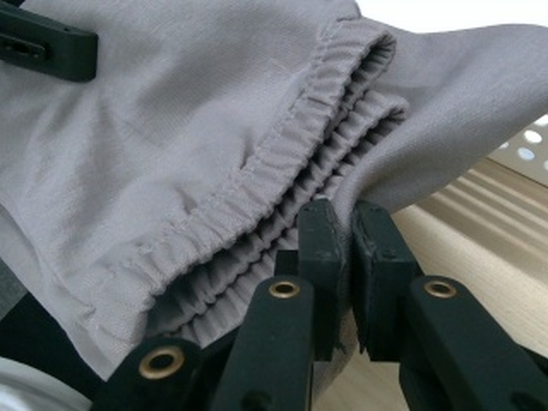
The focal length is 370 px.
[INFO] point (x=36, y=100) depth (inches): 7
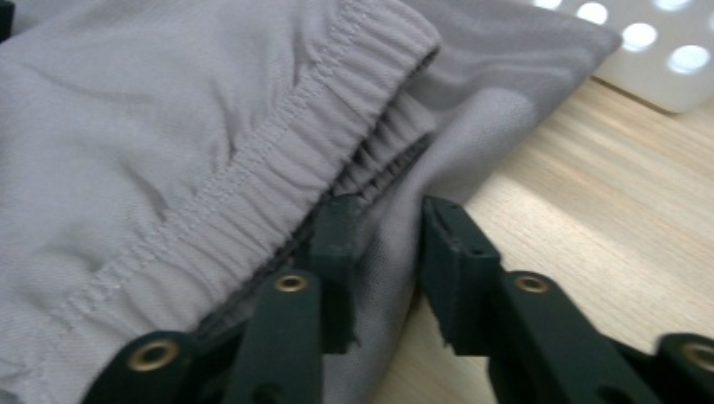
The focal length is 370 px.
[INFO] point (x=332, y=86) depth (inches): 4
